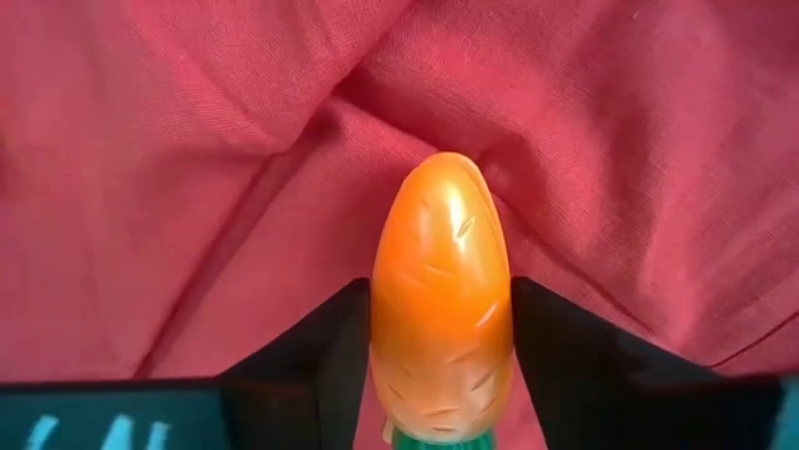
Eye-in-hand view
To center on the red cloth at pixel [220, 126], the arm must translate left.
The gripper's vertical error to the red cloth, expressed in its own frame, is 4.4 cm up.
